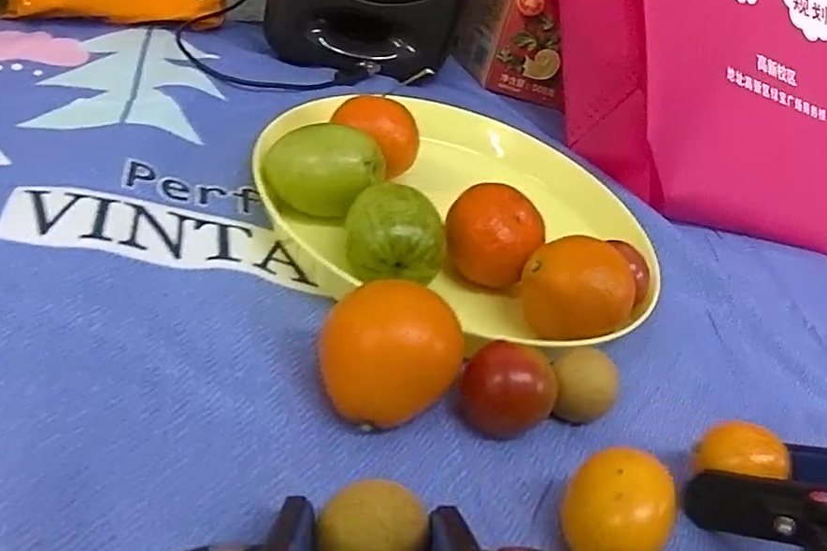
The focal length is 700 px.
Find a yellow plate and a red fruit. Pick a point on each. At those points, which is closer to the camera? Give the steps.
Yellow plate: at (466, 148), depth ≈ 36.1 cm
Red fruit: at (508, 383), depth ≈ 20.4 cm
Depths: 20.4 < 36.1
Closer to the camera: red fruit
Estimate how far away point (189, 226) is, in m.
0.251
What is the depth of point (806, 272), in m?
0.405
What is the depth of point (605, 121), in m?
0.363
